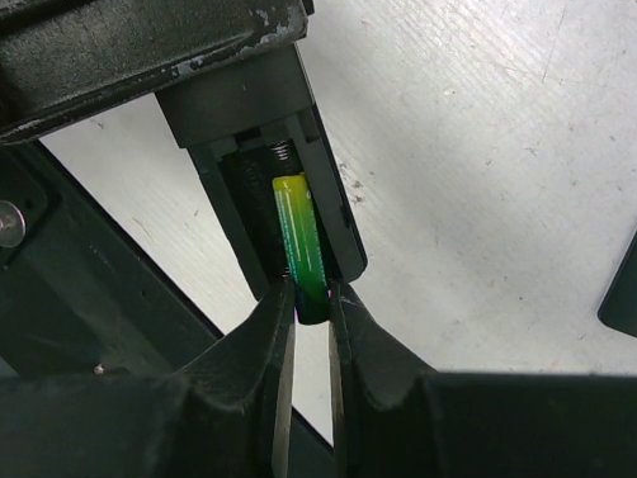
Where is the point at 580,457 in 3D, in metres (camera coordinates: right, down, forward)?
(0.016, 0.014, 0.031)

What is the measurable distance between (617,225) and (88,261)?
291 millimetres

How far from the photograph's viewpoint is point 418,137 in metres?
0.24

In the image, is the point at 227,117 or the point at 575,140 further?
the point at 575,140

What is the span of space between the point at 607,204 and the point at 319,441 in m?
0.20

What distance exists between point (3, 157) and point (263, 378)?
0.29 meters

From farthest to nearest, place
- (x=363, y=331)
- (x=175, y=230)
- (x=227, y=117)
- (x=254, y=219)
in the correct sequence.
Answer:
1. (x=175, y=230)
2. (x=254, y=219)
3. (x=227, y=117)
4. (x=363, y=331)

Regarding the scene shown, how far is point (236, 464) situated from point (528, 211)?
0.22 meters

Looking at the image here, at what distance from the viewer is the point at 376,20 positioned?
0.23 meters

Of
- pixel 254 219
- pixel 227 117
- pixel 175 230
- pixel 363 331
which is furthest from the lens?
pixel 175 230

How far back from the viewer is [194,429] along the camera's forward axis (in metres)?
0.04

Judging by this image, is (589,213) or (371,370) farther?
(589,213)

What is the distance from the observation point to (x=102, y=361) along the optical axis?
0.32m

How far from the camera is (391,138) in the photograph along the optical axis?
0.25 m

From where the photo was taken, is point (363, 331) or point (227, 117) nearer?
point (363, 331)

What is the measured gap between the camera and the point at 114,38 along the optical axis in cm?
11.0

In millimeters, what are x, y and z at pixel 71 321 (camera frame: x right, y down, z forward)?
(-157, 52, 318)

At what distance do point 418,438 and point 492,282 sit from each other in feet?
0.74

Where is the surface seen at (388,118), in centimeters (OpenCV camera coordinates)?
(3.4, -5.9, 24.3)

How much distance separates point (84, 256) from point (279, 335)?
0.24 meters

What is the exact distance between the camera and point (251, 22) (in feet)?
0.36

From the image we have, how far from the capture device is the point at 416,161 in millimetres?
246

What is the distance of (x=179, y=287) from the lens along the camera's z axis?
0.29 metres
